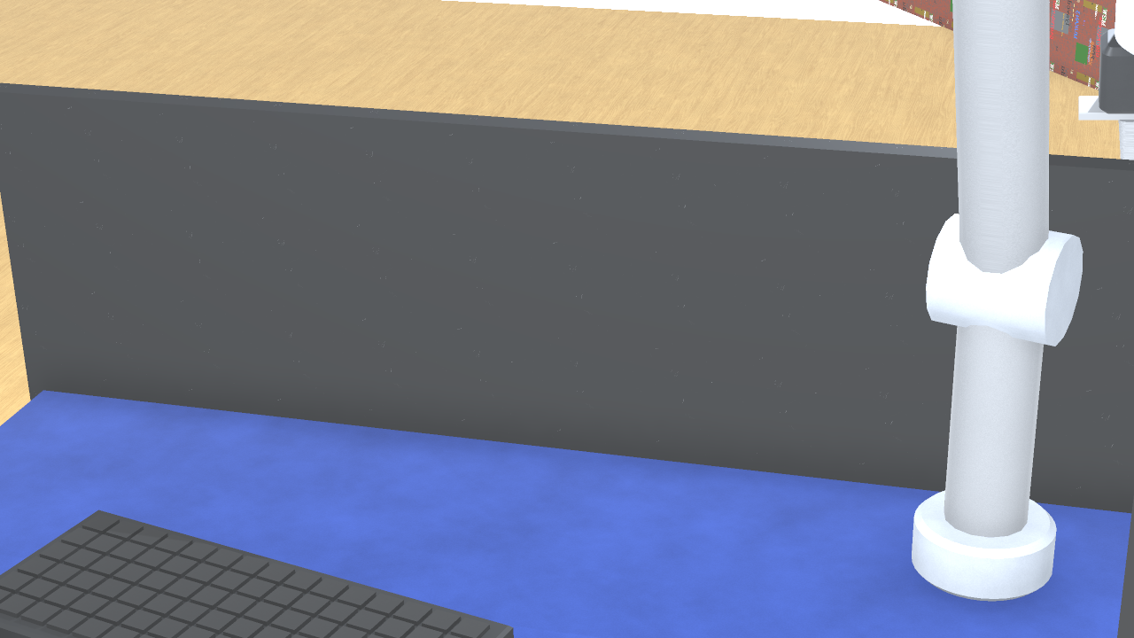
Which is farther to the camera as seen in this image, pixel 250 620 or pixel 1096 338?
pixel 1096 338

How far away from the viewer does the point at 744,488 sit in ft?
4.04

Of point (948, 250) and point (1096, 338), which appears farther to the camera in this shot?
point (1096, 338)

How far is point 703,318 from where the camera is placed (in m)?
1.22

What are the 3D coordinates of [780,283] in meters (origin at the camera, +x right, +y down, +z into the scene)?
(0.135, -0.023, 1.195)

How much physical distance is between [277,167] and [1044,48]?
53.0 centimetres

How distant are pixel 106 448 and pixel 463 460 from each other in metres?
0.25

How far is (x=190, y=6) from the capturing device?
5.46 metres

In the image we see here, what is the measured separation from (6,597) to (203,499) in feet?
0.55

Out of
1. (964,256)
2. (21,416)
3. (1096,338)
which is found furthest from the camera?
(21,416)

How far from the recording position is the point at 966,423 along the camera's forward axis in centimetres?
108.0

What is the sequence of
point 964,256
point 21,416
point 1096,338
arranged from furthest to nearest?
point 21,416
point 1096,338
point 964,256

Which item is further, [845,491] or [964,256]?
[845,491]

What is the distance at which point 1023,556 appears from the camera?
3.570 ft

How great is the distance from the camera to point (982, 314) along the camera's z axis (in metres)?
1.04

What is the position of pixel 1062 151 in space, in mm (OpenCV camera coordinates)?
(1086, -366, 4140)

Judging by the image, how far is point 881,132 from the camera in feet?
14.06

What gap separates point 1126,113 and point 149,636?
727 mm

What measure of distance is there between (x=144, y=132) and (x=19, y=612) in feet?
1.17

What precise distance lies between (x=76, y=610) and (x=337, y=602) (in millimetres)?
149

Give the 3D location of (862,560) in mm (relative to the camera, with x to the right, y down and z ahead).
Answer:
(179, 146, 1146)

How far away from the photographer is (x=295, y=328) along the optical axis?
4.283ft

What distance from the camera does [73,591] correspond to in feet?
3.60
